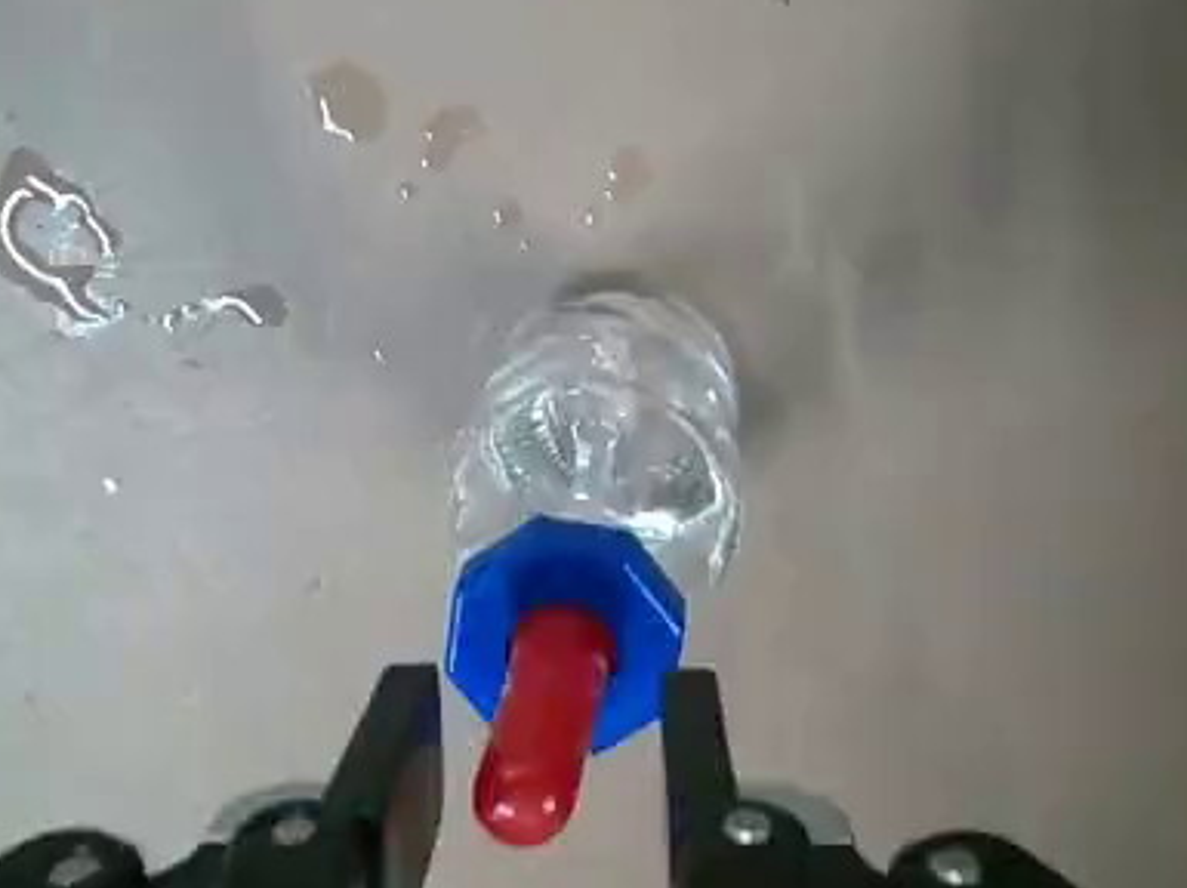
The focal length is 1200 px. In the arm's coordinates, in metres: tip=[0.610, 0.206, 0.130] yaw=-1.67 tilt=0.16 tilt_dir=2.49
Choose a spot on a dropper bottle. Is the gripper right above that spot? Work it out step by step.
Dropper bottle: pixel (602, 427)
Going straight down, the gripper lands at: (555, 725)
Error right in the image ~ 0.000 m
Error up in the image ~ 0.019 m
Image right, in the arm's axes = (cos(yaw), sin(yaw)) = (cos(-1.67), sin(-1.67)) = (-0.099, -0.995)
Image up, in the arm's axes = (-sin(yaw), cos(yaw)) = (0.995, -0.099)
Move = error right * image right + error up * image up = 0.000 * (-0.099, -0.995) + 0.019 * (0.995, -0.099) = (0.019, -0.002) m
Target = tip + move = (0.610, 0.206) + (0.019, -0.002) = (0.629, 0.204) m
Distance to move = sqrt(0.019**2 + (-0.002)**2) = 0.019 m
Lined up (within 0.02 m)? 0.019 < 0.02, so yes
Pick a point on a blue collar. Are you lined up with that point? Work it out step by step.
Blue collar: pixel (636, 602)
Going straight down, the gripper lands at: (555, 725)
Error right in the image ~ 0.008 m
Error up in the image ~ 0.007 m
Image right, in the arm's axes = (cos(yaw), sin(yaw)) = (cos(-1.67), sin(-1.67)) = (-0.099, -0.995)
Image up, in the arm's axes = (-sin(yaw), cos(yaw)) = (0.995, -0.099)
Move = error right * image right + error up * image up = 0.008 * (-0.099, -0.995) + 0.007 * (0.995, -0.099) = (0.006, -0.009) m
Target = tip + move = (0.610, 0.206) + (0.006, -0.009) = (0.616, 0.197) m
Distance to move = sqrt(0.006**2 + (-0.009)**2) = 0.011 m
Lined up (within 0.02 m)? 0.011 < 0.02, so yes
